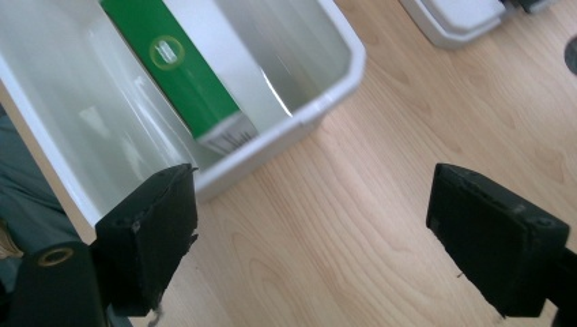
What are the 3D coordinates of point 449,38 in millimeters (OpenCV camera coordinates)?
(152, -117, 276)

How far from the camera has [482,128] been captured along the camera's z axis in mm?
284

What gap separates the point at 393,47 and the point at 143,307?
0.994 feet

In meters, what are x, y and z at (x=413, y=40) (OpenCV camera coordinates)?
(0.124, -0.122, 0.293)

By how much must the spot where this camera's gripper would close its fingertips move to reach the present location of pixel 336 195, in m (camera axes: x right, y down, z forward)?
(0.038, 0.024, 0.169)

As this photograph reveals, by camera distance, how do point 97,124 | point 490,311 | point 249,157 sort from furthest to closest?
point 490,311, point 97,124, point 249,157

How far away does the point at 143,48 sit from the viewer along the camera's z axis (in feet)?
0.468

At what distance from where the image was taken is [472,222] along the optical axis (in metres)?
0.076

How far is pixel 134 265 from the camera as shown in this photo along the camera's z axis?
6.4cm

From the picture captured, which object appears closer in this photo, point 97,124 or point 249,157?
point 249,157

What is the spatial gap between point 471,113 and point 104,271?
319 mm

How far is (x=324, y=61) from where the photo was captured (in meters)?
0.259

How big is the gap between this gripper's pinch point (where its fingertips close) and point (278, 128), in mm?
55

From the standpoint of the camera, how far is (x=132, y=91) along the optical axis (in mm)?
293

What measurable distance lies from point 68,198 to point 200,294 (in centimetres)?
16.0

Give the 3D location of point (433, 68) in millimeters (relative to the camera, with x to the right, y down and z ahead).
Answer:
(143, -93, 290)

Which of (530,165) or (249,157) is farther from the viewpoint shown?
(530,165)

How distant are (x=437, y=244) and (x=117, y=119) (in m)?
0.327

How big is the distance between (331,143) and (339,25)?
13.6 cm

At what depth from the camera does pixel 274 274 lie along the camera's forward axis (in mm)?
276

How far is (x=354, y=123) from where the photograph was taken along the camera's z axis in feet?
0.941

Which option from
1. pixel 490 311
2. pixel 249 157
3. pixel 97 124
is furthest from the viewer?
pixel 490 311

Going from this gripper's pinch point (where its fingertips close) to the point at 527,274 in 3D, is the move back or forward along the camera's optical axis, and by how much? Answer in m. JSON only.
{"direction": "back", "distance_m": 0.050}

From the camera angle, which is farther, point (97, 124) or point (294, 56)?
point (294, 56)

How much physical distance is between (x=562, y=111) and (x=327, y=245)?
26.1 cm

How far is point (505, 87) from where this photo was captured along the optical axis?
28.7 centimetres

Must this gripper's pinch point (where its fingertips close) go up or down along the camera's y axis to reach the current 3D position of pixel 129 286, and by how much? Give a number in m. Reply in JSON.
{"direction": "down", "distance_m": 0.021}
